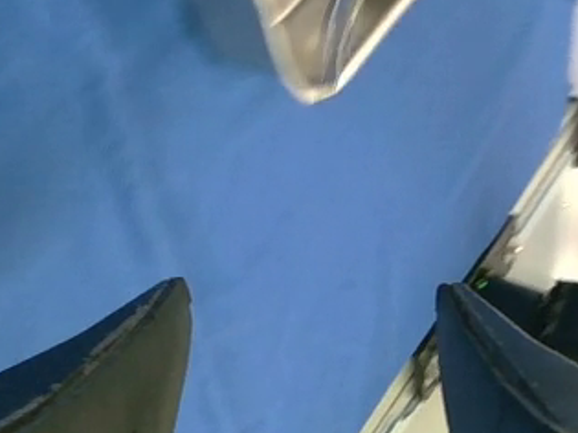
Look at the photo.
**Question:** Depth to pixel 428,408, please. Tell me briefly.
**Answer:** Looking through the camera, pixel 428,408 is about 63.9 centimetres away.

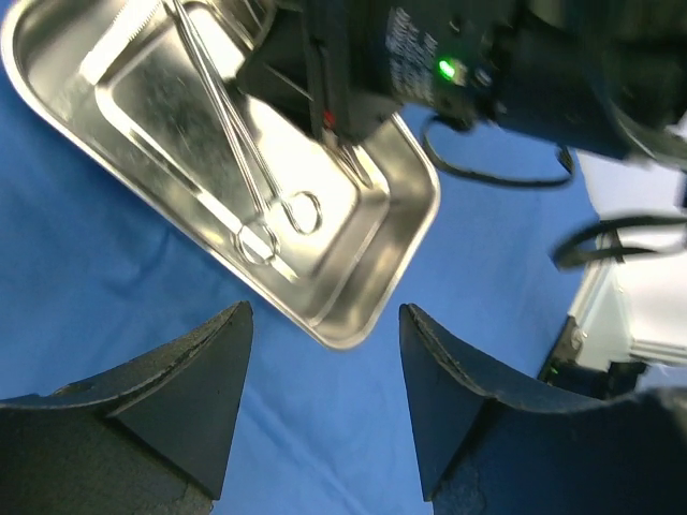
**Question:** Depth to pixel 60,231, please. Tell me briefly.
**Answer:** Looking through the camera, pixel 60,231 is about 20.5 centimetres away.

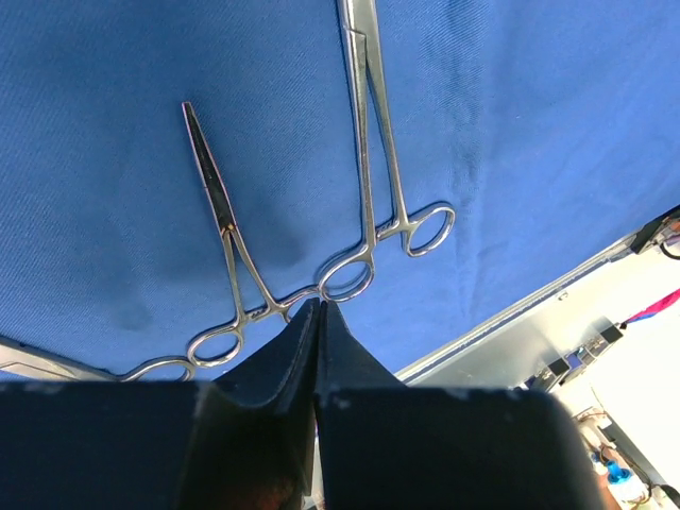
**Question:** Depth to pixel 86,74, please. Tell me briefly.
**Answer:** Looking through the camera, pixel 86,74 is about 8.1 centimetres away.

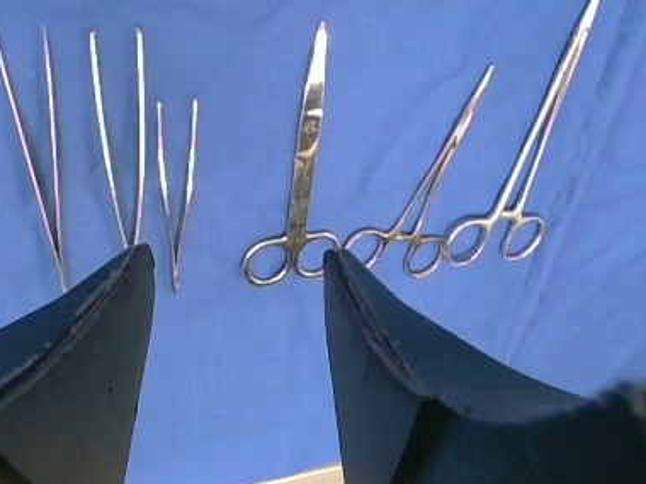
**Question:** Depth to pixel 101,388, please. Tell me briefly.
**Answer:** Looking through the camera, pixel 101,388 is about 10.2 centimetres away.

